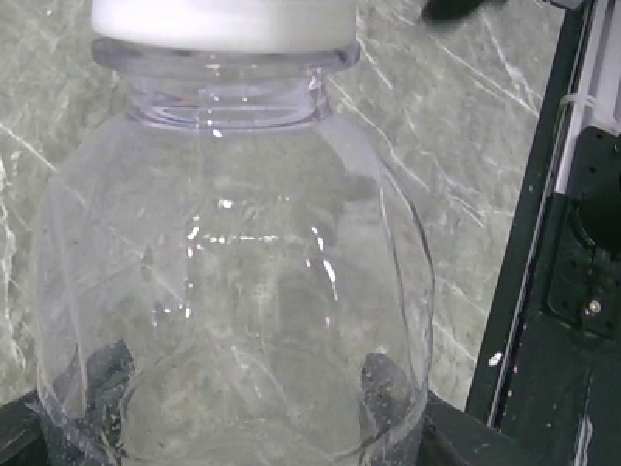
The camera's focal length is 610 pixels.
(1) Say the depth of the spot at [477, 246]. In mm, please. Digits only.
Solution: 515
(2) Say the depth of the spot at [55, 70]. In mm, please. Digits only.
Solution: 495
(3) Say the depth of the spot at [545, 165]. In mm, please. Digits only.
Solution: 572
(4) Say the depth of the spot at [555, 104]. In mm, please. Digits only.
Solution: 607
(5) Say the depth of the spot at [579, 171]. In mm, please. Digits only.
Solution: 562
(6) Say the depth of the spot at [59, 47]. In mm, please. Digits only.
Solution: 505
